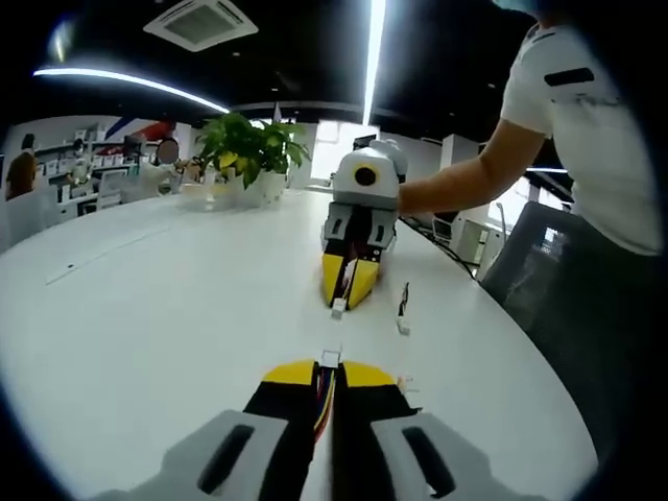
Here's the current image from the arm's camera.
The camera is separated from the spot at (268, 137) by 56 centimetres.
Comparing how far the spot at (170, 230) and the spot at (509, 248) are from the camera, the farther is the spot at (170, 230).
From the look of it, the spot at (198, 385) is 9 centimetres from the camera.
Comparing how far the spot at (163, 370) and the spot at (499, 234) are from the camera, the nearer is the spot at (163, 370).
The estimated depth of the spot at (436, 179) from the camera is 32 centimetres.
Between the spot at (436, 179) and the spot at (170, 230), the distance is 50 centimetres.
